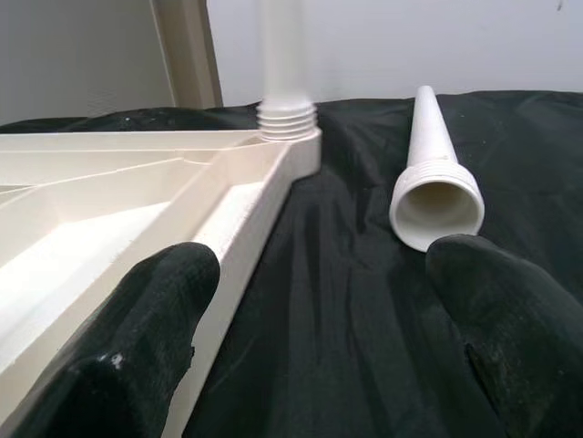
What's the spatial distance between the point at x=522, y=354 and the point at x=316, y=130 in metres? Reply in plain English. -> Looks like 0.231 metres.
What's the camera depth reading for the point at x=494, y=137 in metres? Reply in plain English. -> I'd say 0.316 metres.
Which of the two, the point at x=316, y=130 or the point at x=346, y=197, is further from the camera? Reply in plain English. -> The point at x=316, y=130 is the farther one.
Depth reading at the point at x=240, y=305 in metres? Reply in plain English. -> Around 0.158 metres.
Quick one: the point at x=92, y=62 nearer the lens than the point at x=522, y=354? Yes or no? -> no
0.1 metres — is the point at x=311, y=151 closer than that to the camera? Yes or no? -> no
